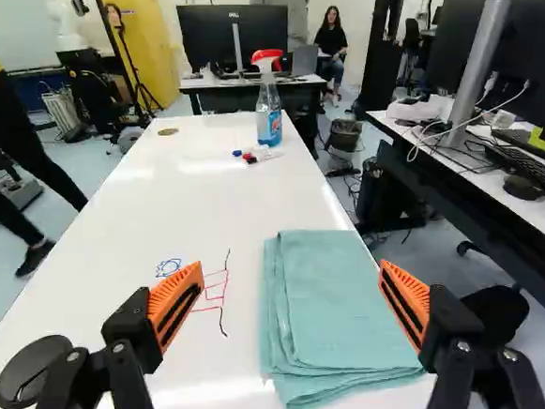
how far is it the towel @ x=331, y=308 to the table @ x=158, y=218
Report lengths in cm.
Answer:
~40.9 centimetres
Depth-wise, which is further back, the table @ x=158, y=218 or the spray bottle @ x=267, y=120?
Answer:
The spray bottle
the camera and the towel @ x=331, y=308 less than 50 centimetres apart? Answer yes or no.
Answer:
Yes
Hey, which is nearer the camera, point x=483, y=186 or point x=529, y=399?
Answer:
Point x=529, y=399
Is point x=432, y=259 or is point x=485, y=310 the farther one from the camera?
Answer:
Point x=432, y=259
Which is nearest the camera out of point x=381, y=207 and point x=57, y=12?
Answer:
Point x=381, y=207
Can you measure the spray bottle @ x=267, y=120 to point x=381, y=207? Report lengths in cm.
Answer:
~105.5 centimetres
